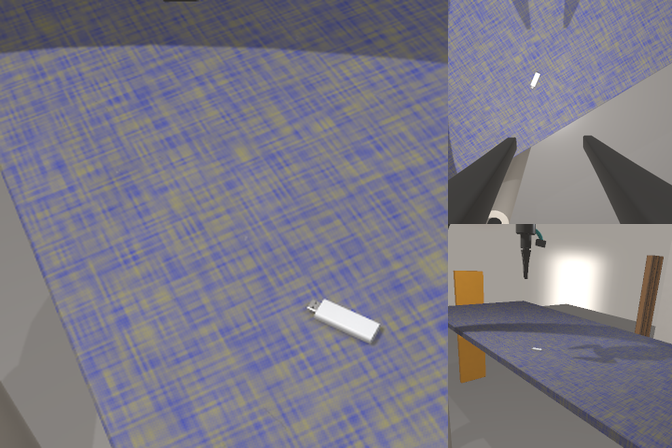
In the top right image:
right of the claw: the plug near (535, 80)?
No.
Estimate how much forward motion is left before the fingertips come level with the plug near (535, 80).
29.0 centimetres.
